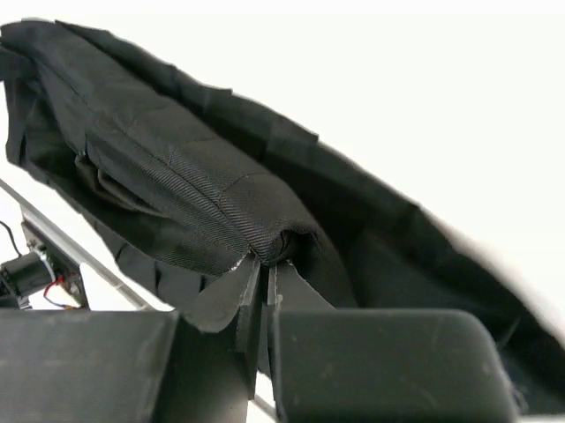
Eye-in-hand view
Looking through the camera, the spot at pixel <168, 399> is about 1.5 inches away.
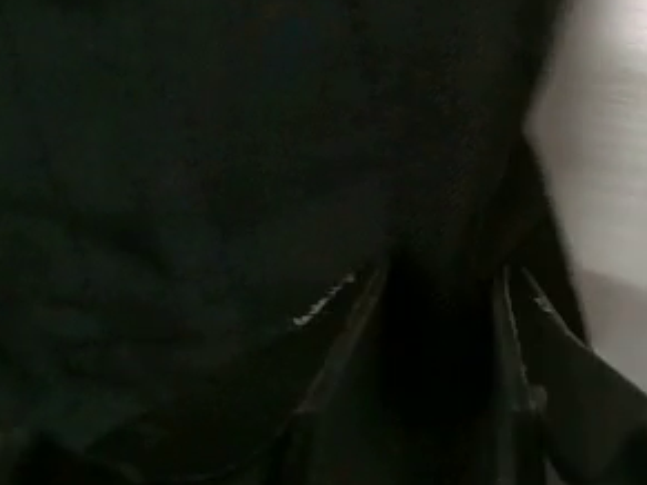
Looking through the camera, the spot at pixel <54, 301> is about 8.0 inches away.
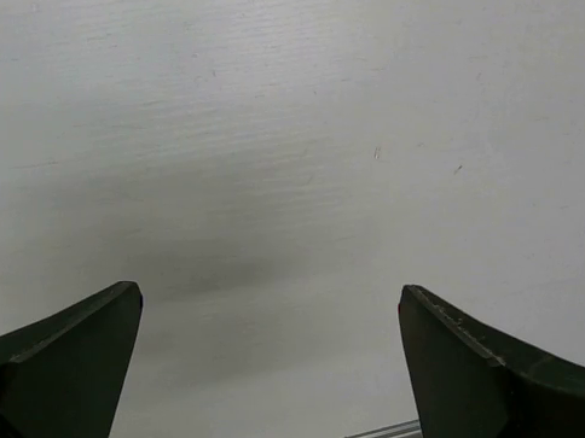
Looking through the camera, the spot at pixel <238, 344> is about 11.0 inches away.
